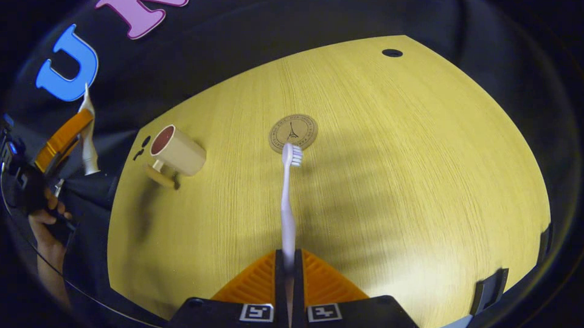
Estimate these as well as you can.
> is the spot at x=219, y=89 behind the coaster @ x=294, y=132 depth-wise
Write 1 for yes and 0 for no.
1
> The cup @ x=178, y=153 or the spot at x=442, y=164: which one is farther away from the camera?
cup @ x=178, y=153
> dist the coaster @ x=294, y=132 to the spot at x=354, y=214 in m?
0.186
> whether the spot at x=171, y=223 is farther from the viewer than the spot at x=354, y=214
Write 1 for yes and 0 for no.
1
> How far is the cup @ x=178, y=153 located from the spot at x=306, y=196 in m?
0.243
